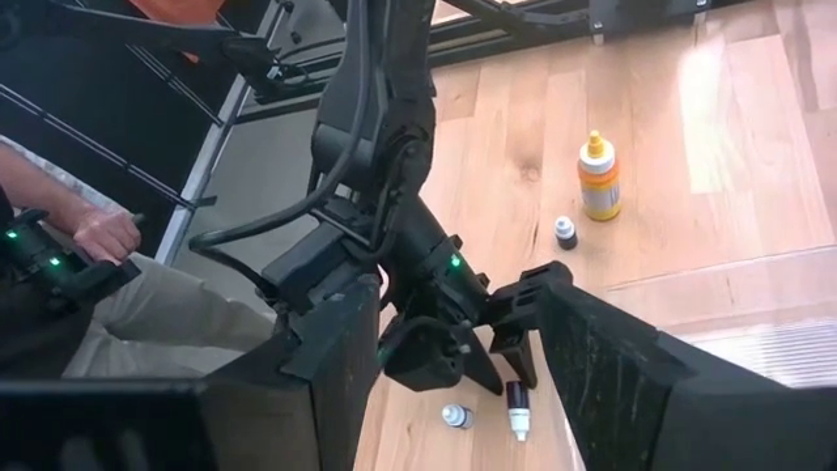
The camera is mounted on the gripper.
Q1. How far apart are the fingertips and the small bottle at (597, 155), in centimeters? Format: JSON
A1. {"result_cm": 29.5}

